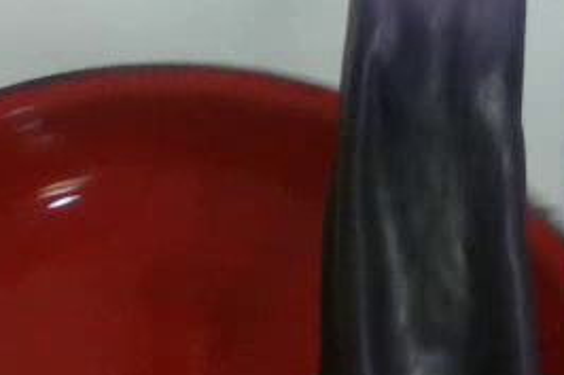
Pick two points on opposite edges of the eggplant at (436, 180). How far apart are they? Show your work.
True span: about 2.5 cm
Endpoints: (333, 185), (524, 177)
Span in the image = sqrt((524 - 333)^2 + (185 - 177)^2) = 191 px
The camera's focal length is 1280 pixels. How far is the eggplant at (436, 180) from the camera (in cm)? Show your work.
Distance = focal length * true span / span in the image = 1280 * 2.5 / 191 = 16.8 cm
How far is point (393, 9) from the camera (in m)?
0.170
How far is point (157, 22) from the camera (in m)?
0.356
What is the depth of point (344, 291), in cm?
16.5
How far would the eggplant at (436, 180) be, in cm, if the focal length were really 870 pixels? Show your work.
Distance = focal length * true span / span in the image = 870 * 2.5 / 191 = 11.4 cm
